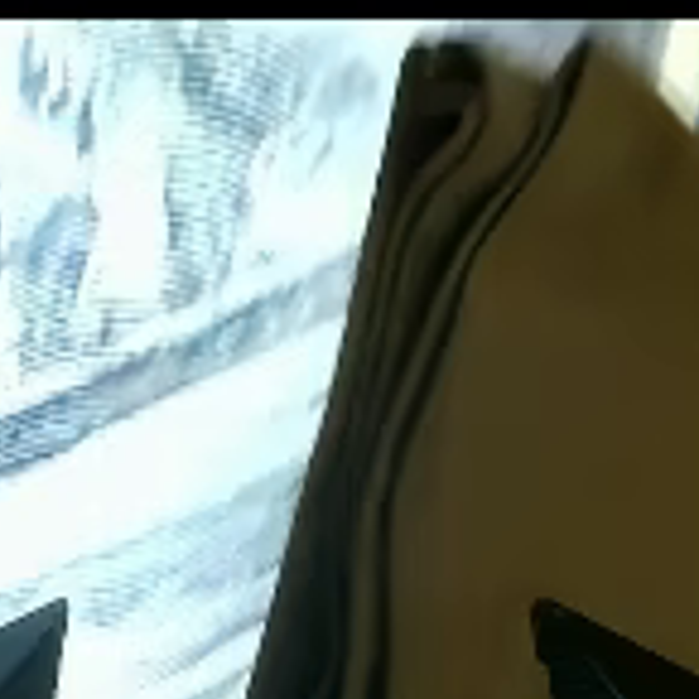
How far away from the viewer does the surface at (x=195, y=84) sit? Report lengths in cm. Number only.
24.0
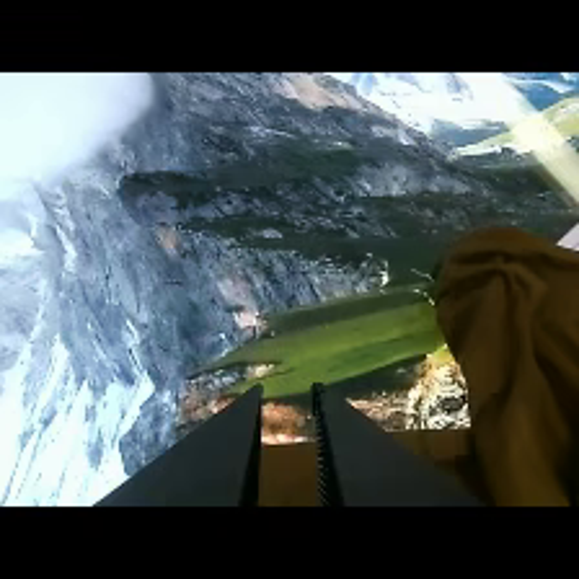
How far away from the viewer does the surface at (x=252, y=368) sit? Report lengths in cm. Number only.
49.0
